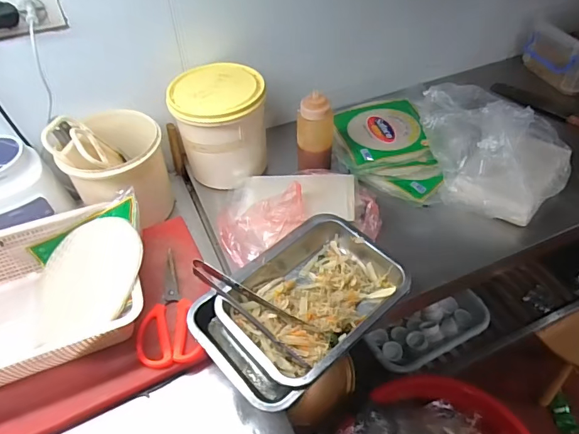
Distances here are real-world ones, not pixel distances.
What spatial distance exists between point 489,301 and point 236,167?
89.9 cm

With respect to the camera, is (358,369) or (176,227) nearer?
(176,227)

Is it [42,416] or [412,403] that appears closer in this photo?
[42,416]

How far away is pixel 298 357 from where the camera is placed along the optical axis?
23.60 inches

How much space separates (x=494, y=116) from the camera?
2.549ft

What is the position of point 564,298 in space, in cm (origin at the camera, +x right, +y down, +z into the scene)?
(80.3, 24.0, 129.7)

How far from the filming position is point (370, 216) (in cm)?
77.9

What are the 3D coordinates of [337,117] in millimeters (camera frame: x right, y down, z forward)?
(107, -222, 989)

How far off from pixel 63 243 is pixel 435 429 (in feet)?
2.618

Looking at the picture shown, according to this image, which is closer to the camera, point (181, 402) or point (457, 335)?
point (181, 402)

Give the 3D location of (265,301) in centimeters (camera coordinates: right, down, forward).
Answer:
(-3.5, 12.5, 65.5)

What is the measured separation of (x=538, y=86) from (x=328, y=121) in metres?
0.667

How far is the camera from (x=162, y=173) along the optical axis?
0.830 metres

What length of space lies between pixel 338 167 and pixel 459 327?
1.940 feet

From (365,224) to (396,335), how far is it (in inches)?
22.13

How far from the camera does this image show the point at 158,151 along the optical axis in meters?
0.803

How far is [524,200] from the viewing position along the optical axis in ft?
2.501

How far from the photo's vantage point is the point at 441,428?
0.910 metres

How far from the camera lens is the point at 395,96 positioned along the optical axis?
40.99 inches

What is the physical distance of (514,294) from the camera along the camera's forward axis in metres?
1.316

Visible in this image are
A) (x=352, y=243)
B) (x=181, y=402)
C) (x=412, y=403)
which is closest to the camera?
(x=352, y=243)

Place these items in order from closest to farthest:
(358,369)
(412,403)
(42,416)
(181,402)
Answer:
1. (42,416)
2. (181,402)
3. (412,403)
4. (358,369)

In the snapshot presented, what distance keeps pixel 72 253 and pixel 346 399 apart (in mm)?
684
